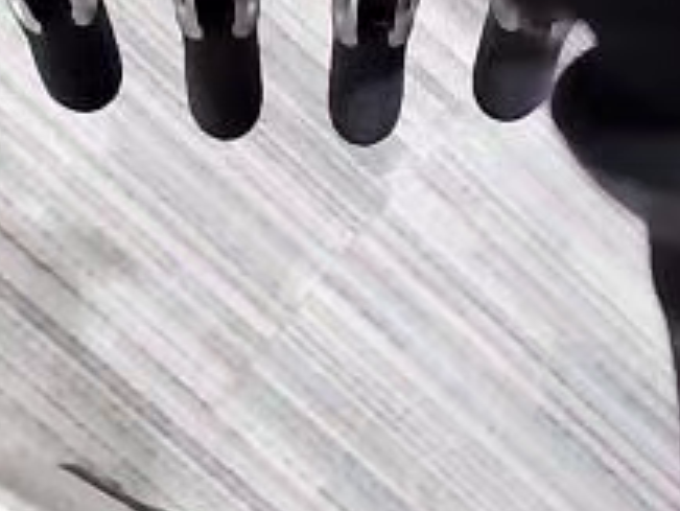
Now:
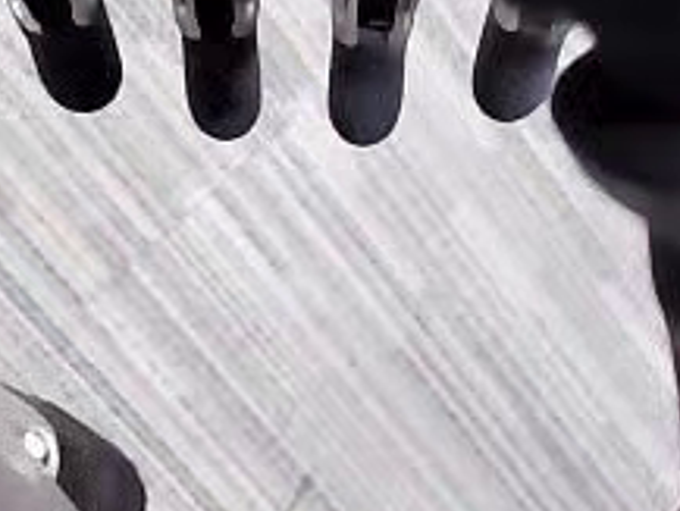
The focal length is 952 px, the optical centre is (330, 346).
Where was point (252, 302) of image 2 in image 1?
[379, 382]
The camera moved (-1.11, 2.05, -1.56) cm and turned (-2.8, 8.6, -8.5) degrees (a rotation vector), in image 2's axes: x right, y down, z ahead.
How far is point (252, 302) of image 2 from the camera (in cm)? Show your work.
In image 1: (379, 382)
Lens distortion: small
Corrected for the turn = (379, 382) rotated by (2.8, -8.6, 8.5) degrees = (234, 332)
Disparity in y = 332 − 302 = 30 px
Pixels from centre = 332 − 346 = -14 px
Depth = (focal length × move down − pixels from centre × move ahead) ÷ disparity = (952 × 2.05 − (-14) × (-1.56)) ÷ 30 = (1951.6 − 21.84) ÷ 30 = 1929.76 ÷ 30 = 64.3 cm
